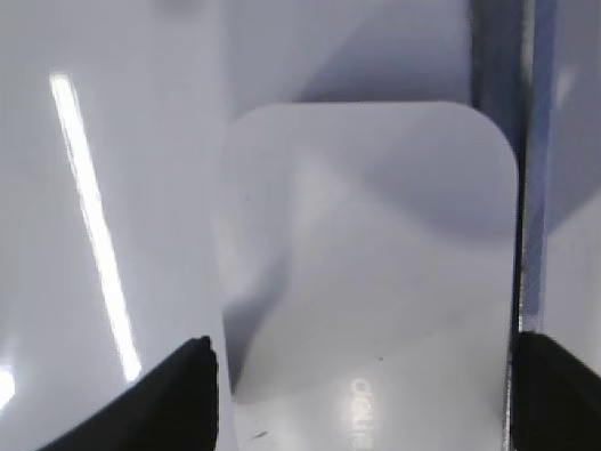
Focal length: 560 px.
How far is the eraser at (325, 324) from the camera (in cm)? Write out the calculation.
Physical span: about 6.3 cm
Endpoints: (225, 324), (508, 324)
Apparent span = 508 - 225 = 283 px
Depth = focal length * physical span / apparent span = 560 * 6.3 / 283 = 12.5 cm
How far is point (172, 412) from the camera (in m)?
0.095
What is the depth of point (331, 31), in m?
0.139
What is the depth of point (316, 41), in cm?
14.0
